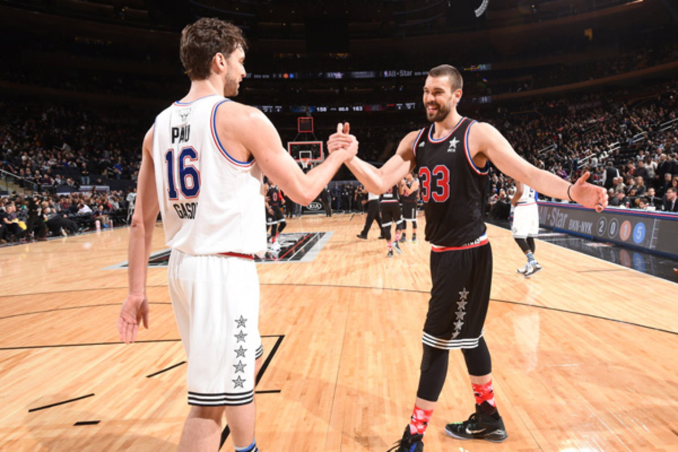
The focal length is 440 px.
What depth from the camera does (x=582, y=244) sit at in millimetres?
10758

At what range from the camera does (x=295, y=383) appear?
11.6 ft

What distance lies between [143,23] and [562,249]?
27.7m

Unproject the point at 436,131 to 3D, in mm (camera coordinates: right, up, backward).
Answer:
(587, 566, -2656)

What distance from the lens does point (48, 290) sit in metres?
7.71

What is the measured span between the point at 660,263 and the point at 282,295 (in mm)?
6932

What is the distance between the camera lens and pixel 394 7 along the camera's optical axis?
32.7m

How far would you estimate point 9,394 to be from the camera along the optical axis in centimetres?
356

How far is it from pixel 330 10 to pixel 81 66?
16.8 meters

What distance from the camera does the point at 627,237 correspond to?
10023mm

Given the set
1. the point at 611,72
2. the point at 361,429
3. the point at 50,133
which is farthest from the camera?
the point at 611,72

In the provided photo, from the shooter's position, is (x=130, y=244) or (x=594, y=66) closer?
(x=130, y=244)

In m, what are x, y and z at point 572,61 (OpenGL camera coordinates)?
(17.20, 12.15, -32.56)

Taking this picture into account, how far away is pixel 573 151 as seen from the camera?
23.9 meters

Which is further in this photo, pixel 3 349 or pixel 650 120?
pixel 650 120

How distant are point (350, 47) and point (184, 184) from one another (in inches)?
1380

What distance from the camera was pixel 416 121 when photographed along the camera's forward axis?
124ft

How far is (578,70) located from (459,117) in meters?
34.3

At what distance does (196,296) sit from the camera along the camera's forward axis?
1651 mm

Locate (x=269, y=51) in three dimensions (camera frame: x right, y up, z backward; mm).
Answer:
(-5254, 13274, -33500)

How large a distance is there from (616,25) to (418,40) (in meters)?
13.5

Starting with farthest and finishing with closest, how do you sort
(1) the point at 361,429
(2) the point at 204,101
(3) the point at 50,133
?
(3) the point at 50,133, (1) the point at 361,429, (2) the point at 204,101

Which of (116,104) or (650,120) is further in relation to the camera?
(116,104)
